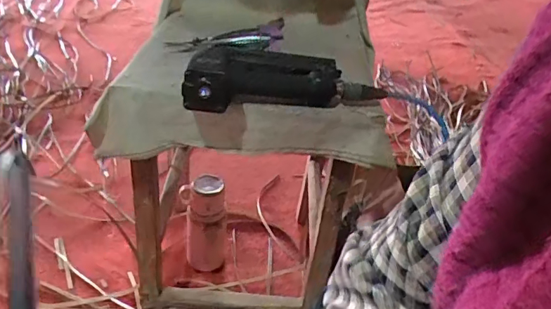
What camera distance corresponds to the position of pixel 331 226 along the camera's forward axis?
76.9cm

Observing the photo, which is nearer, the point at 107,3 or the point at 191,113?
the point at 191,113

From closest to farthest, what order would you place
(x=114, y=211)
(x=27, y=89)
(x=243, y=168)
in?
1. (x=114, y=211)
2. (x=243, y=168)
3. (x=27, y=89)

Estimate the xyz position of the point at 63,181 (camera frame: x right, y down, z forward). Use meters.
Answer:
(-0.492, 0.063, 1.105)

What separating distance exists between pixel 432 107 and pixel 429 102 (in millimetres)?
76

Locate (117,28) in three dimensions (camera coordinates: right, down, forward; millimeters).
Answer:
(-752, -601, 2269)

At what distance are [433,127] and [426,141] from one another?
6.8cm

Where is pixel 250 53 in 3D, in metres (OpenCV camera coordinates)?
(-0.037, -0.150, 0.708)

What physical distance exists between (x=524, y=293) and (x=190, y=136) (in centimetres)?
54.0

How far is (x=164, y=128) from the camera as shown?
64.7cm

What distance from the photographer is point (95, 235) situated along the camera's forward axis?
1.089 meters

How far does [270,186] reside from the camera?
4.192ft

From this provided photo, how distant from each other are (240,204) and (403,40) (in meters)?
1.378

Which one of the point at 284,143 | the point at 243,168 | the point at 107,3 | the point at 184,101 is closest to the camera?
the point at 184,101

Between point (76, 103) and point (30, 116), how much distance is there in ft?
0.512

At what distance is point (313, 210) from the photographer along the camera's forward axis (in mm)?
931

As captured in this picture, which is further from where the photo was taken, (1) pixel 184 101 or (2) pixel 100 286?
(2) pixel 100 286

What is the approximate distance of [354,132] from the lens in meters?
0.656

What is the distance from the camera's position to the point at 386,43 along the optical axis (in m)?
1.998

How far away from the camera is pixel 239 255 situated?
1.080 metres

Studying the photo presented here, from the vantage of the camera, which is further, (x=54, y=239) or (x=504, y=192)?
(x=54, y=239)

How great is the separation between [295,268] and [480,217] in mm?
873

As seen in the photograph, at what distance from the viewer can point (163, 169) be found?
1.270 meters
